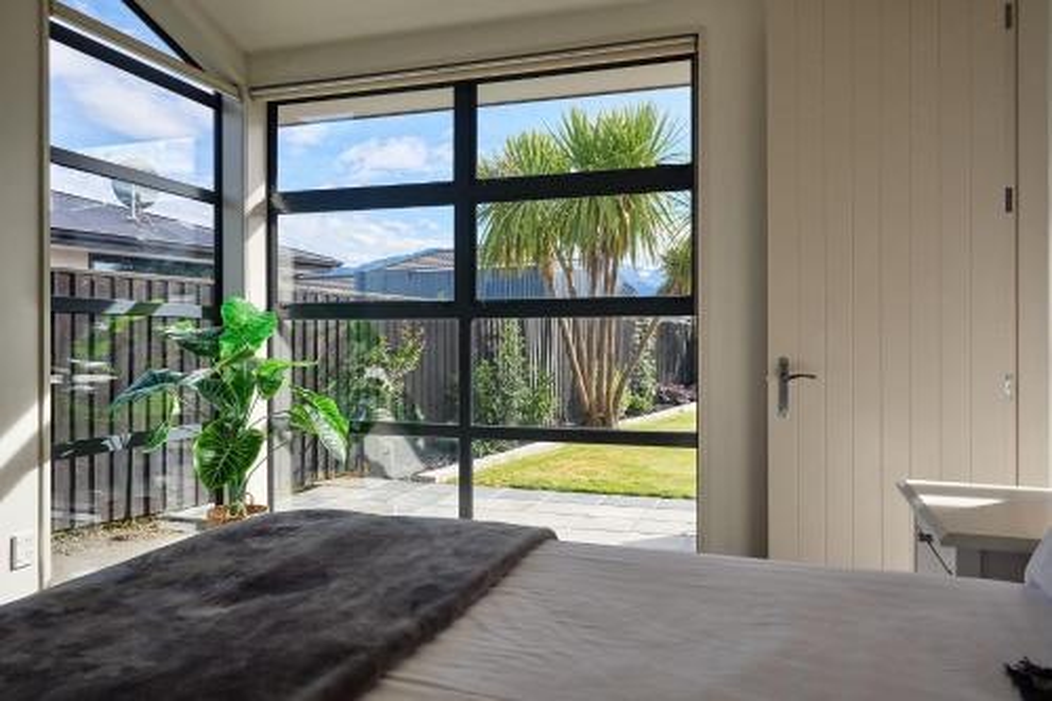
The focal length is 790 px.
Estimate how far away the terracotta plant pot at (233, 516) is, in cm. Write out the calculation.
Opposite edges: (204, 522), (266, 506)
Physical size ≈ 26.9 cm
Apparent size = √((266 - 204)² + (522 - 506)²) = 64 px
Distance = focal length · physical size / apparent size = 790 · 26.9 / 64 = 332.0 cm
